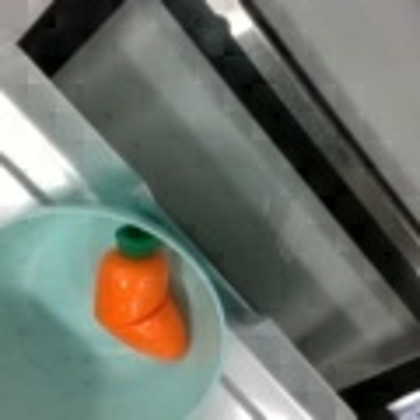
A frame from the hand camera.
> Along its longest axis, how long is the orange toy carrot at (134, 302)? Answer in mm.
63 mm
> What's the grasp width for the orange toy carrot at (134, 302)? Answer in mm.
36 mm
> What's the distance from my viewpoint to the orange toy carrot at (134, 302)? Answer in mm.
251 mm
